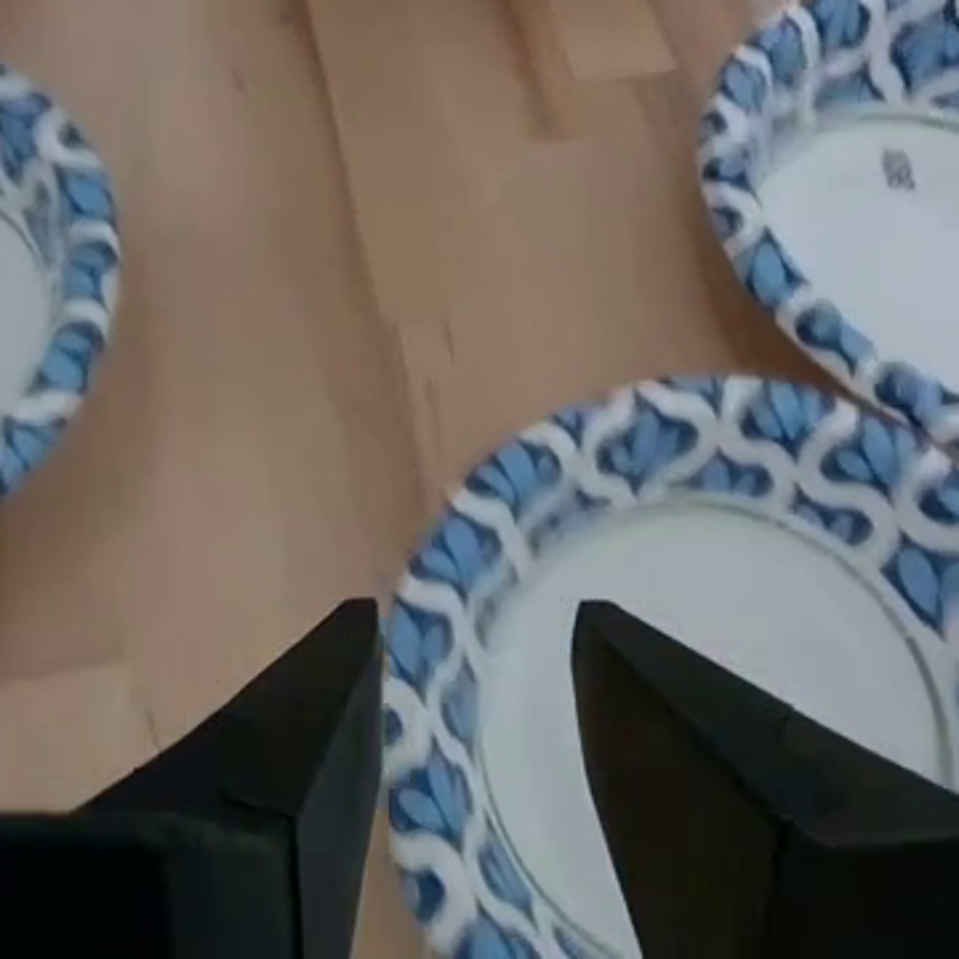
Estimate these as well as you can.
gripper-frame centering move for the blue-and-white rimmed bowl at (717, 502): 0.083 meters right, 0.037 meters down
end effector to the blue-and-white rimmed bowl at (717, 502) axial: 0.137 meters
